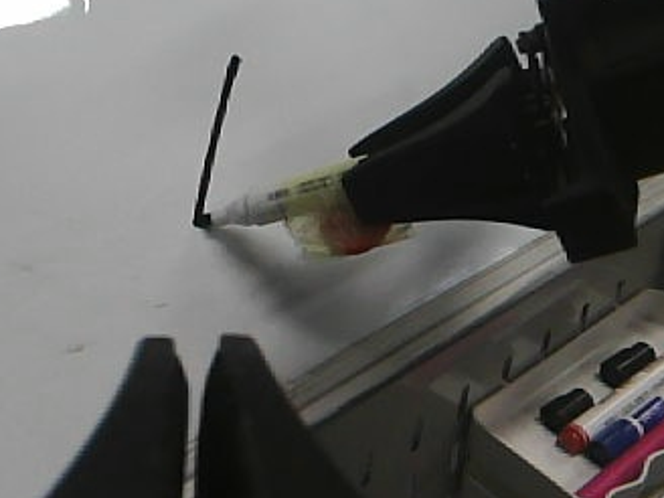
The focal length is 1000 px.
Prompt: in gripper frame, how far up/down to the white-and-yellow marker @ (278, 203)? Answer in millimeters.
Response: For the arm to point straight at the white-and-yellow marker @ (278, 203), its up/down shift in gripper coordinates is 88 millimeters down.

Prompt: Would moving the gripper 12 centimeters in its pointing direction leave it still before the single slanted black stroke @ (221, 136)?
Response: yes

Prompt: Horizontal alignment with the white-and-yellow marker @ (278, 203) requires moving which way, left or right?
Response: It's right for the white-and-yellow marker @ (278, 203).

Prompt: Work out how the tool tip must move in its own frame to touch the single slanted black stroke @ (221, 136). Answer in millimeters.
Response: Shift 15 millimeters right, 80 millimeters down and 294 millimeters forward.

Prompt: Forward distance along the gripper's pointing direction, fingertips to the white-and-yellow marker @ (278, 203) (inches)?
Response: 9.7 inches.

